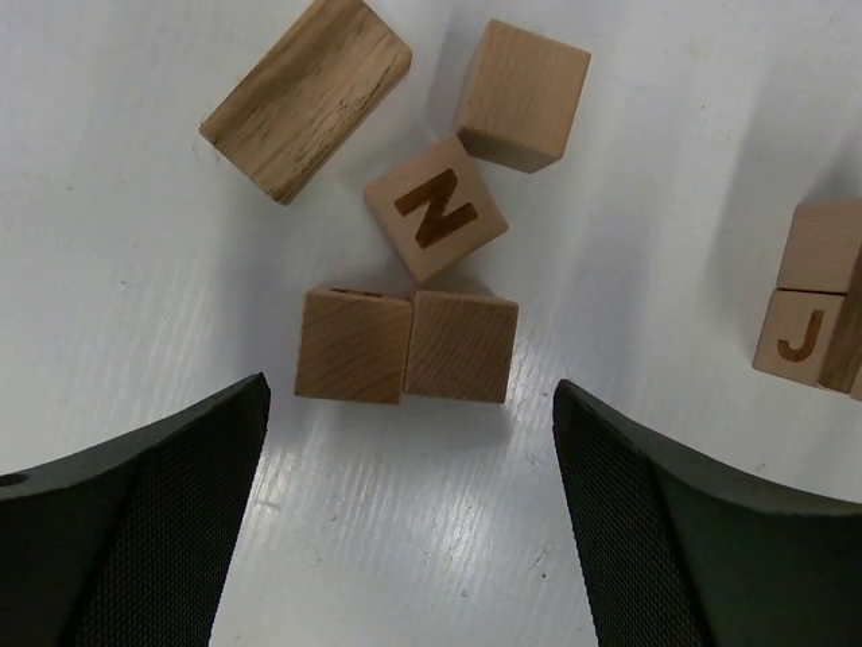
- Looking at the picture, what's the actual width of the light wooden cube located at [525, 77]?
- 3.1 cm
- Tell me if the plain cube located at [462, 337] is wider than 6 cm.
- no
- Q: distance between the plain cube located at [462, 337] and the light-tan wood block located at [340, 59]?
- 8.7 cm
